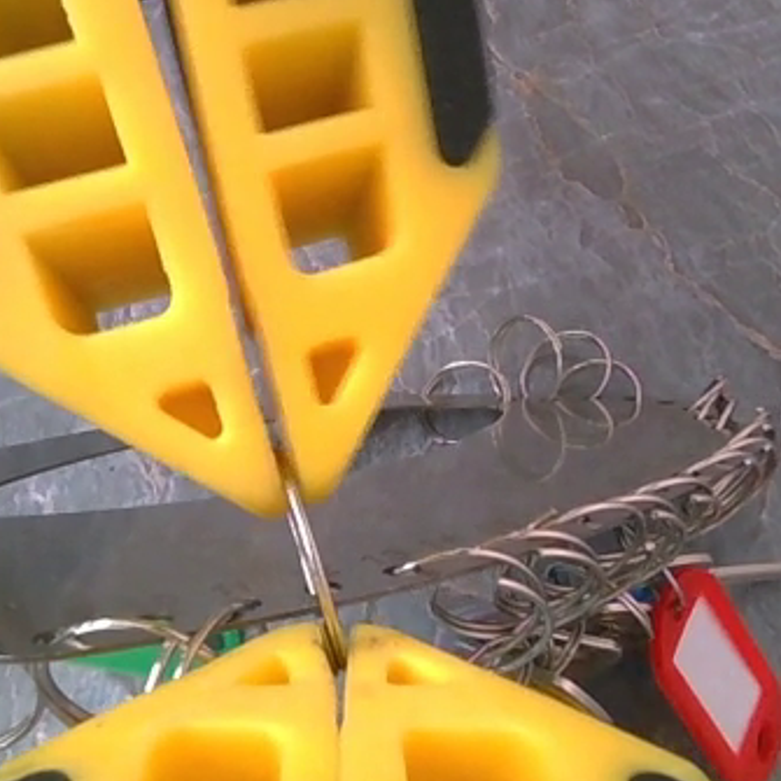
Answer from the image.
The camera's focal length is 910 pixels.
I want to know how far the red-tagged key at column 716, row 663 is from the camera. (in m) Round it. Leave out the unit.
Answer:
0.16
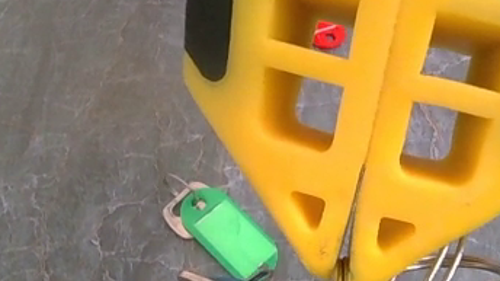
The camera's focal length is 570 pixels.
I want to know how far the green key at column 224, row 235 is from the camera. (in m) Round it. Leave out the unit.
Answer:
0.24
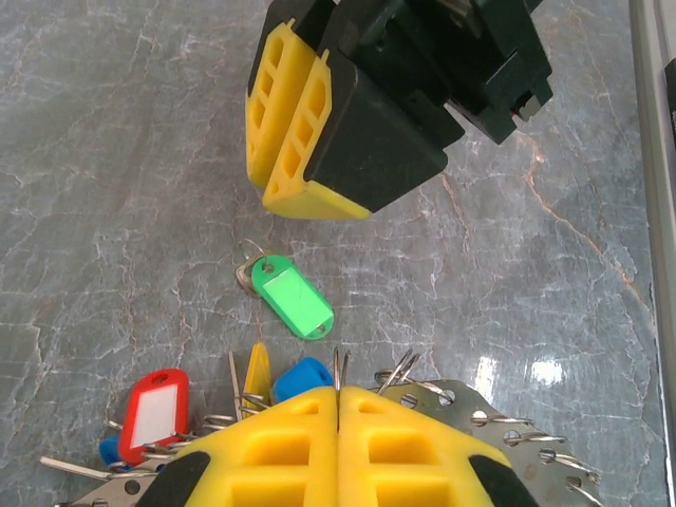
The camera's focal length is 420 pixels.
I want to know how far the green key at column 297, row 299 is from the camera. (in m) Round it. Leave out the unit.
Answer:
0.20
